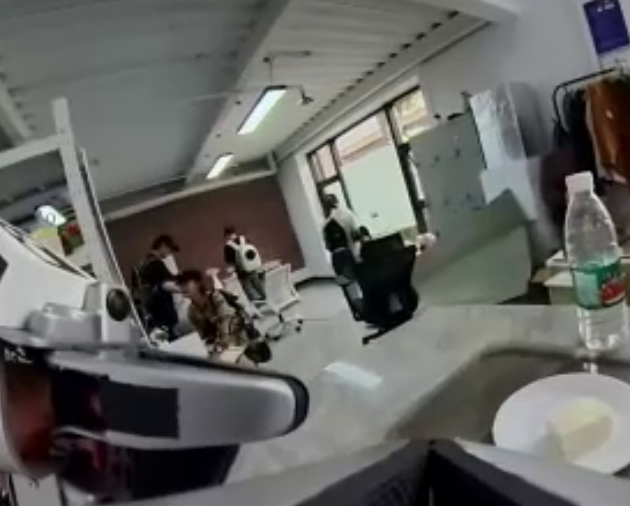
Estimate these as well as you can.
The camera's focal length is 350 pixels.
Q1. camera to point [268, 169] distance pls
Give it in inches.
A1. 219.1 in

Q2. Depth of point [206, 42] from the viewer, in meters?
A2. 2.776 m

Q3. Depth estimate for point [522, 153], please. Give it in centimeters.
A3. 252.6 cm

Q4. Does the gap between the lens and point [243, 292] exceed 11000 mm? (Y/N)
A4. N

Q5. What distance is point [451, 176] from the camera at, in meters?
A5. 3.325 m

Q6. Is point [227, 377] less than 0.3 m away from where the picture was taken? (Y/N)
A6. Y

